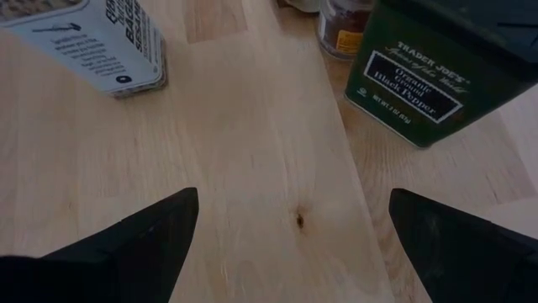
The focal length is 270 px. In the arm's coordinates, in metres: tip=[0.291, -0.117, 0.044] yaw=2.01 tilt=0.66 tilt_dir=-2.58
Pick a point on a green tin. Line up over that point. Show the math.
Green tin: at (445, 63)
Going straight down, the gripper lands at: (297, 213)
Error right in the image: about 0.055 m
Error up in the image: about 0.045 m
Image right, in the arm's axes = (cos(yaw), sin(yaw)) = (cos(2.01), sin(2.01)) = (-0.425, 0.905)
Image up, in the arm's axes = (-sin(yaw), cos(yaw)) = (-0.905, -0.425)
Move = error right * image right + error up * image up = 0.055 * (-0.425, 0.905) + 0.045 * (-0.905, -0.425) = (-0.064, 0.031) m
New position = tip + move = (0.291, -0.117) + (-0.064, 0.031) = (0.227, -0.086) m
Distance to move = sqrt((-0.064)^2 + 0.031^2) = 0.071 m
Already lined up (within 0.02 m)? 0.071 >= 0.02, so no
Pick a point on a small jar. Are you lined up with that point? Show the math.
Small jar: at (345, 13)
Going straight down, the gripper lands at: (297, 213)
Error right in the image: about 0.028 m
Error up in the image: about 0.094 m
Image right, in the arm's axes = (cos(yaw), sin(yaw)) = (cos(2.01), sin(2.01)) = (-0.425, 0.905)
Image up, in the arm's axes = (-sin(yaw), cos(yaw)) = (-0.905, -0.425)
Move = error right * image right + error up * image up = 0.028 * (-0.425, 0.905) + 0.094 * (-0.905, -0.425) = (-0.097, -0.015) m
New position = tip + move = (0.291, -0.117) + (-0.097, -0.015) = (0.194, -0.132) m
Distance to move = sqrt((-0.097)^2 + (-0.015)^2) = 0.098 m
Lined up (within 0.02 m)? 0.098 >= 0.02, so no
